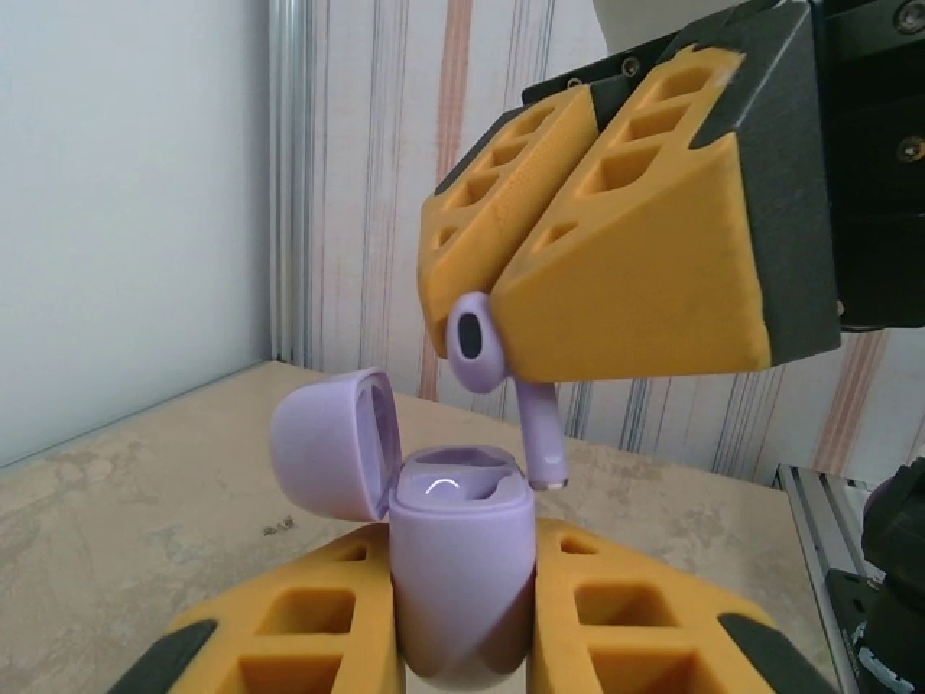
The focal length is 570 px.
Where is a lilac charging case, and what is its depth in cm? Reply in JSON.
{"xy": [457, 502], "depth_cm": 7.1}
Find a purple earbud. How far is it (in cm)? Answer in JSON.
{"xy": [473, 340], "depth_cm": 8.2}
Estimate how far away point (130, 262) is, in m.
0.707
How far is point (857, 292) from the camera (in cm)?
11.4
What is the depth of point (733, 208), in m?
0.072
